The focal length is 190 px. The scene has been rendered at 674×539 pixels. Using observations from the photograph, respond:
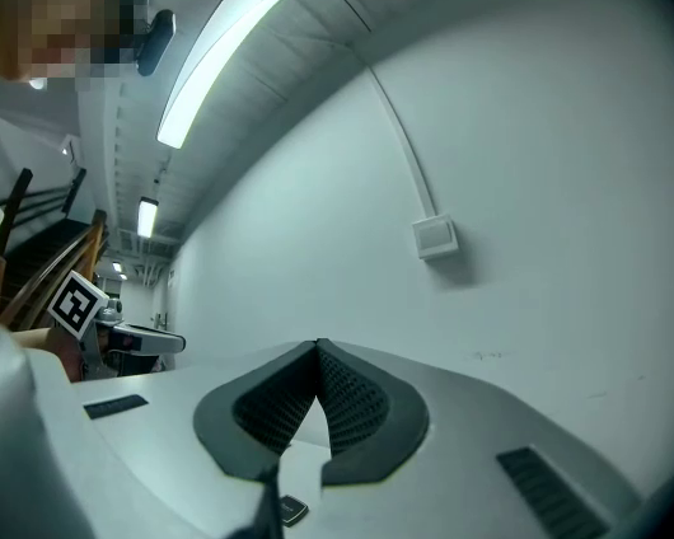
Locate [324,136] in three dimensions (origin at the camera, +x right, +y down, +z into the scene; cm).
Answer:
(-4.3, -57.6, 71.7)

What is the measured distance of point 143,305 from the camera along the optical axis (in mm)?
3258

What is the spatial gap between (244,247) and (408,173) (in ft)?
2.98

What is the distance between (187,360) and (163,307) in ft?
7.05

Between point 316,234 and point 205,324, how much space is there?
1.24 m

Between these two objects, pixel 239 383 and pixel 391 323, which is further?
pixel 391 323

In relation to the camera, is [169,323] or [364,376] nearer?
[364,376]

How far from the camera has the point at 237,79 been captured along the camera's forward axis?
2.555 ft

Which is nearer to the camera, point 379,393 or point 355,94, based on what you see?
point 379,393

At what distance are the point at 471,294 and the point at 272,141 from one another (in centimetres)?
126.5

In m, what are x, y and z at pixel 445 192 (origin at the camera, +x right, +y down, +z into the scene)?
(0.273, -0.183, 0.425)

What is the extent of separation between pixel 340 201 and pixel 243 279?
68.3 centimetres

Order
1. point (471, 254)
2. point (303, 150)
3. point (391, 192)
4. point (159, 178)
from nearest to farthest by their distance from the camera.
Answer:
point (471, 254), point (391, 192), point (303, 150), point (159, 178)

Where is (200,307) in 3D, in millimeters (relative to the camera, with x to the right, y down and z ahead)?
(-1147, 348, 1398)

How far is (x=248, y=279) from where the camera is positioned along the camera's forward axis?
0.93 meters

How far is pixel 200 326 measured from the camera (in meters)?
1.35

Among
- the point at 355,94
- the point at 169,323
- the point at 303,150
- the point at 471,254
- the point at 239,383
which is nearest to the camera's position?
the point at 239,383

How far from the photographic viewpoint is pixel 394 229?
50.2cm

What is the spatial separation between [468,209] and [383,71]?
704mm

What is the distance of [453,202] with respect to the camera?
0.41 meters

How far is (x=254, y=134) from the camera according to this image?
4.021 ft

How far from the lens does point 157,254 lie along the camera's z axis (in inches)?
109.57

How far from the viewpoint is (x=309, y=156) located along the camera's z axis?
2.490ft
